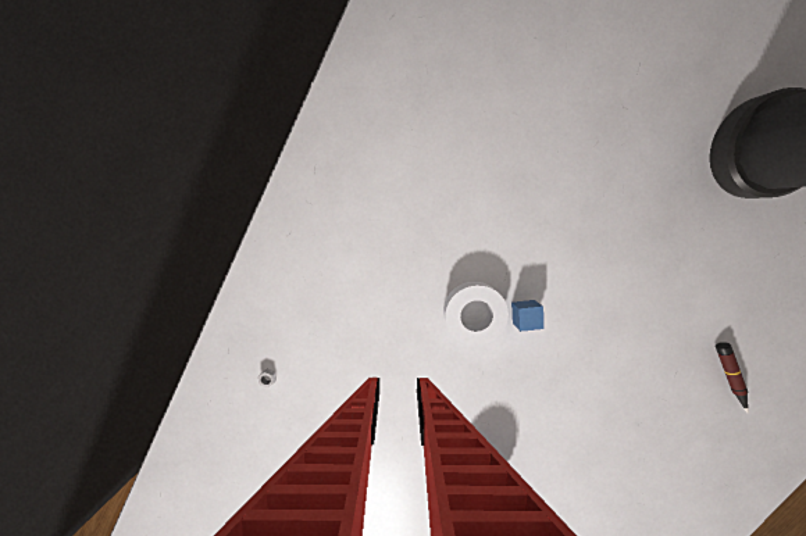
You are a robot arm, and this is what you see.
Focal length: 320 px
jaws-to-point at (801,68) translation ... Right 0.352 metres, up 0.191 metres, forward 0.193 metres
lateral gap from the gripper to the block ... Right 0.123 metres
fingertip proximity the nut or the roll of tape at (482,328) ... The roll of tape
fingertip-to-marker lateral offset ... Right 0.342 metres
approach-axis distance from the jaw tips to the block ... 0.171 metres
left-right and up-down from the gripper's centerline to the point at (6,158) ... Left 0.372 metres, up 0.117 metres
